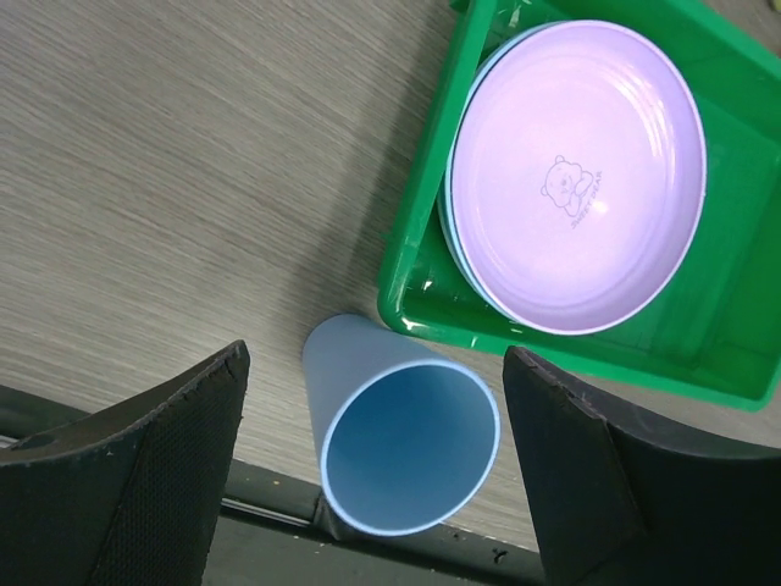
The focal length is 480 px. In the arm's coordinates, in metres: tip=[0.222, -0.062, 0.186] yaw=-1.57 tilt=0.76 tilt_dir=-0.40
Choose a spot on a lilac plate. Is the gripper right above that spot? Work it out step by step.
Lilac plate: at (579, 183)
Spot straight below the gripper: (288, 277)
Gap right in the picture ≈ 0.211 m
Gap up in the picture ≈ 0.062 m
Picture right, in the arm's axes = (cos(yaw), sin(yaw)) = (cos(-1.57), sin(-1.57)) = (0.001, -1.000)
Picture up, in the arm's axes = (-sin(yaw), cos(yaw)) = (1.000, 0.001)
Move = gap right × picture right + gap up × picture up = 0.211 × (0.001, -1.000) + 0.062 × (1.000, 0.001) = (0.062, -0.211) m
Target = tip + move = (0.222, -0.062) + (0.062, -0.211) = (0.284, -0.273) m
Distance to move = √(0.062² + (-0.211)²) = 0.220 m
Lined up (within 0.02 m)? 0.220 ≥ 0.02, so no
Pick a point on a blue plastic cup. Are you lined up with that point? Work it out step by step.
Blue plastic cup: at (405, 420)
Spot straight below the gripper: (288, 277)
Gap right in the picture ≈ 0.054 m
Gap up in the picture ≈ -0.078 m
Picture right, in the arm's axes = (cos(yaw), sin(yaw)) = (cos(-1.57), sin(-1.57)) = (0.001, -1.000)
Picture up, in the arm's axes = (-sin(yaw), cos(yaw)) = (1.000, 0.001)
Move = gap right × picture right + gap up × picture up = 0.054 × (0.001, -1.000) + (-0.078) × (1.000, 0.001) = (-0.078, -0.054) m
Target = tip + move = (0.222, -0.062) + (-0.078, -0.054) = (0.144, -0.116) m
Distance to move = √((-0.078)² + (-0.054)²) = 0.095 m
Lined up (within 0.02 m)? 0.095 ≥ 0.02, so no
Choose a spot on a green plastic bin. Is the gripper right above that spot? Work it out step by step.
Green plastic bin: at (703, 342)
Spot straight below the gripper: (288, 277)
Gap right in the picture ≈ 0.382 m
Gap up in the picture ≈ -0.079 m
Picture right, in the arm's axes = (cos(yaw), sin(yaw)) = (cos(-1.57), sin(-1.57)) = (0.001, -1.000)
Picture up, in the arm's axes = (-sin(yaw), cos(yaw)) = (1.000, 0.001)
Move = gap right × picture right + gap up × picture up = 0.382 × (0.001, -1.000) + (-0.079) × (1.000, 0.001) = (-0.079, -0.382) m
Target = tip + move = (0.222, -0.062) + (-0.079, -0.382) = (0.143, -0.444) m
Distance to move = √((-0.079)² + (-0.382)²) = 0.390 m
Lined up (within 0.02 m)? 0.390 ≥ 0.02, so no
